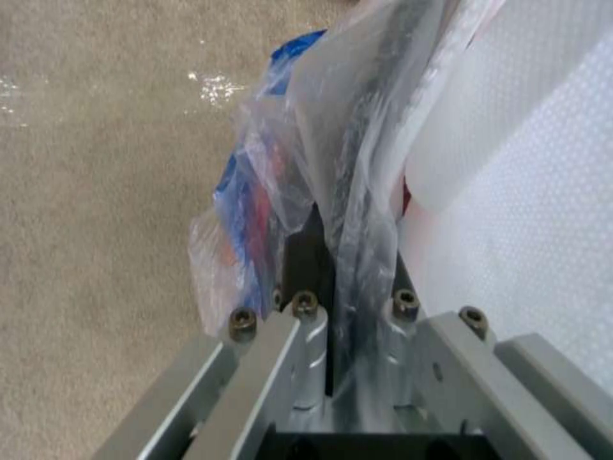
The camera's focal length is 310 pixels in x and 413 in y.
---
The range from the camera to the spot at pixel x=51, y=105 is 355 millimeters.
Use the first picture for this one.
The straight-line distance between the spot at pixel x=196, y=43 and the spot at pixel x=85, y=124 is 157 millimeters.
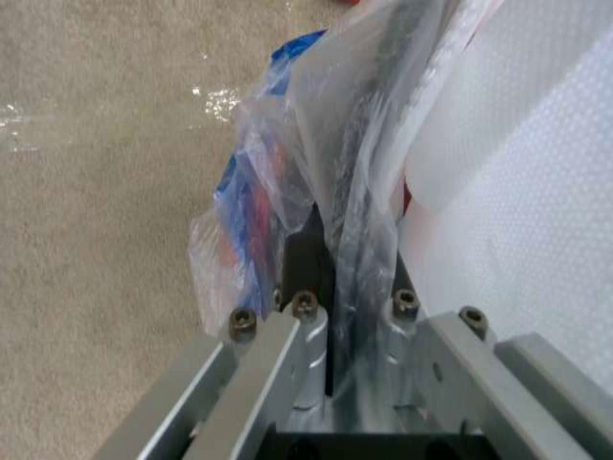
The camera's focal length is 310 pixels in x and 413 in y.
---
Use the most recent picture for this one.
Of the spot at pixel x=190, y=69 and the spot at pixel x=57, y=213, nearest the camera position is the spot at pixel x=57, y=213.
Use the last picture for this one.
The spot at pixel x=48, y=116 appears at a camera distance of 359 millimeters.
